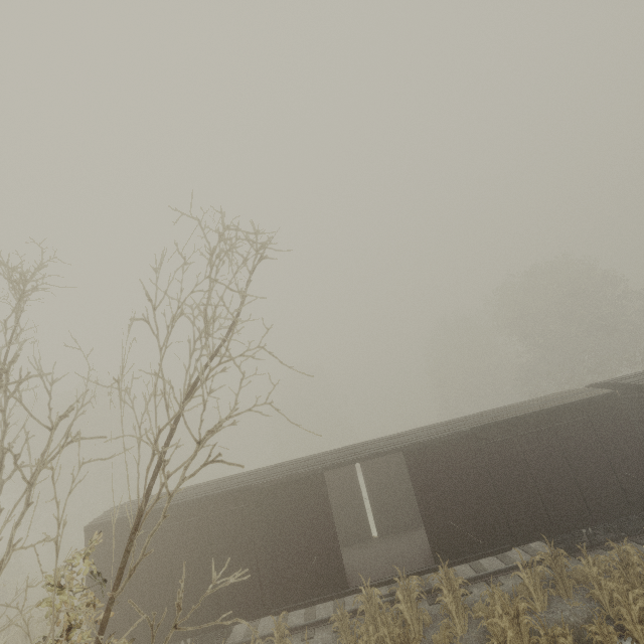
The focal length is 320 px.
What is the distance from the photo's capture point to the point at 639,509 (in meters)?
10.3

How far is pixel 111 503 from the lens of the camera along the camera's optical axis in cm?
3491

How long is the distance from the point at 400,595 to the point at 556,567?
4.67 metres

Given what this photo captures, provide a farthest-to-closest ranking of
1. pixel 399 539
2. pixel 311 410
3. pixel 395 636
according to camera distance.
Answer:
pixel 311 410
pixel 399 539
pixel 395 636

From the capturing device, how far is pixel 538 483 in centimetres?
1058

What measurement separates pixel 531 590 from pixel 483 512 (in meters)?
2.06

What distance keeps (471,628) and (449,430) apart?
531 cm

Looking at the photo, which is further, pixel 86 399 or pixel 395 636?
pixel 86 399

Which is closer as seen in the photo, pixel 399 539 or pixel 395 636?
pixel 395 636

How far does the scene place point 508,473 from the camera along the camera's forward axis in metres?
10.7

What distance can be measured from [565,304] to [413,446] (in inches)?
1255

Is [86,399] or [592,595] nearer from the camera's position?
[592,595]

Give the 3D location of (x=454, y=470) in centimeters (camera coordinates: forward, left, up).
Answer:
(1072, -440, -494)

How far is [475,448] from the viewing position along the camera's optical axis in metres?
10.9

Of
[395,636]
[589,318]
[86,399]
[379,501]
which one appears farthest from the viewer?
[86,399]

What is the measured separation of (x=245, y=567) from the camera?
1005 cm

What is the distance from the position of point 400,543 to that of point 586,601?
5402 mm

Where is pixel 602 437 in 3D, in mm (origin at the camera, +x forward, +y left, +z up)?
(10961, -9539, -3922)

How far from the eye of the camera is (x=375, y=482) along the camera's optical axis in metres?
13.7
